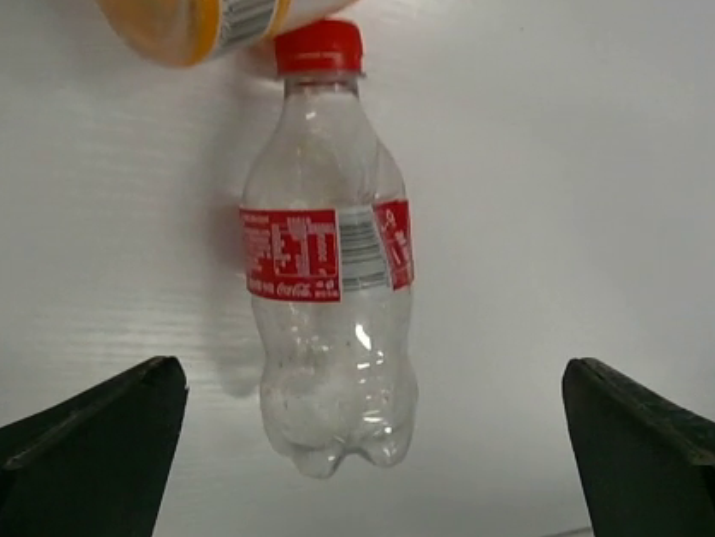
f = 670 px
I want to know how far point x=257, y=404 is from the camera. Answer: about 28.3 cm
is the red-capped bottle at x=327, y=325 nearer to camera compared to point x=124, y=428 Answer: no
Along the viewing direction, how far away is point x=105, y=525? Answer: about 11.2 cm
